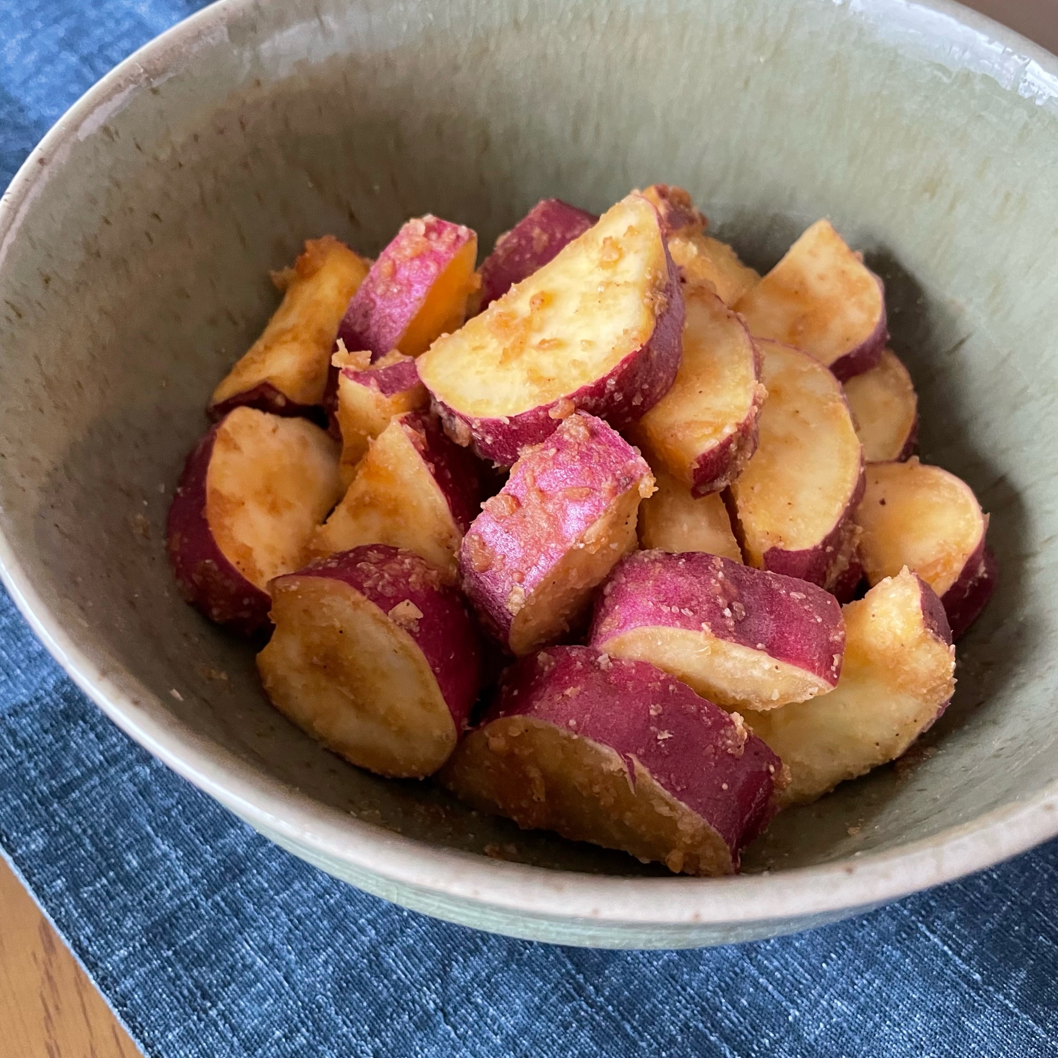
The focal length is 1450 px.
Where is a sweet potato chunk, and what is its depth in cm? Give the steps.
Pixel: (619, 760)
Endpoints: (479, 726), (771, 805)
Apparent size = √((771 - 479)² + (805 - 726)²) = 302 px
Physical size ≈ 4.5 cm
Distance from the camera = focal length × physical size / apparent size = 1450 × 4.5 / 302 = 21.6 cm
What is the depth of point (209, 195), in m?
0.263
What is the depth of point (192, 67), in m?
0.254
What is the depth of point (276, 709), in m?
0.235
